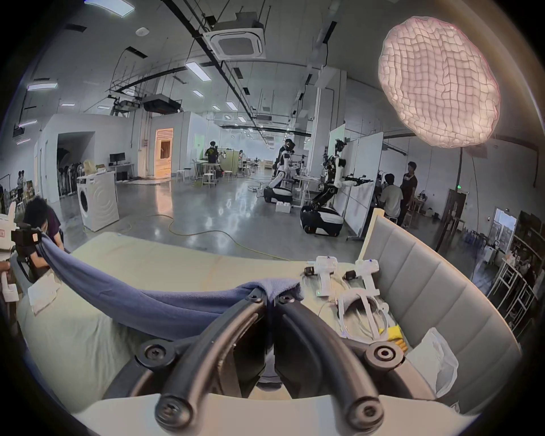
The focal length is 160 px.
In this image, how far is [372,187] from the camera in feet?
7.064

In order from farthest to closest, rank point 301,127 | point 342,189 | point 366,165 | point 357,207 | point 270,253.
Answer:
point 301,127 > point 342,189 > point 357,207 > point 366,165 > point 270,253

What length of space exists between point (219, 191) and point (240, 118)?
3981mm

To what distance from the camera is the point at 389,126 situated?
490.3cm

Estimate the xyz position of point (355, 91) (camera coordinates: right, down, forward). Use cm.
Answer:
(332.5, -508.7, 456.6)

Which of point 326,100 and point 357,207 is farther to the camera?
point 326,100

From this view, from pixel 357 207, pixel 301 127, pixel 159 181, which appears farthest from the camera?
pixel 301 127

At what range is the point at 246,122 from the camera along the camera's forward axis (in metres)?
6.336

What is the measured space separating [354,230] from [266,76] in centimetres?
629.7

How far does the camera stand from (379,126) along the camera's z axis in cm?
501.5

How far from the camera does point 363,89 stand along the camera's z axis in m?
4.422

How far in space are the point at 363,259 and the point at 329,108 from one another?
225.97 inches

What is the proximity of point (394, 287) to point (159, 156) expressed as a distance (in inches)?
329.79

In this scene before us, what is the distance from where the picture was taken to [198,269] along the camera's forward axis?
2.475 ft

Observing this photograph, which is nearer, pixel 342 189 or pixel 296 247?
pixel 296 247

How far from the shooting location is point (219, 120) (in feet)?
20.519

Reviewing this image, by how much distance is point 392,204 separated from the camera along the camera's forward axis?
244.8 cm

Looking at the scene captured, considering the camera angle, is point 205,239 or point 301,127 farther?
point 301,127

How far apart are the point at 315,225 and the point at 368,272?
1758 millimetres

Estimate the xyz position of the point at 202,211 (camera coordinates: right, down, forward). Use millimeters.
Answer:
(-1340, -132, 2901)

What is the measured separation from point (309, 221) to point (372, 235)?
162.5 cm

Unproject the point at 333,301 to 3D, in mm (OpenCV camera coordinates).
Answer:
(282, 386, 646)

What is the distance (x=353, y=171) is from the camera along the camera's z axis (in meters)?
2.884
